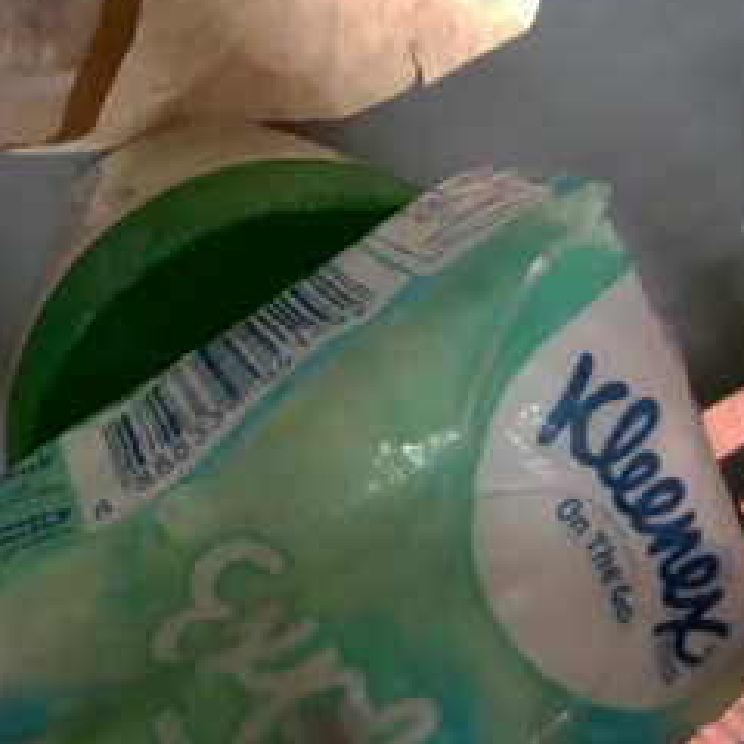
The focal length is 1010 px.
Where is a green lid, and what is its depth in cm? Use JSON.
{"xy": [234, 234], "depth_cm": 9.8}
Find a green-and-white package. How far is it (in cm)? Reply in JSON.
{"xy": [358, 587], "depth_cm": 7.5}
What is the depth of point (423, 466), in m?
0.07
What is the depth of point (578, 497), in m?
0.08
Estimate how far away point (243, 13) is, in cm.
15.3
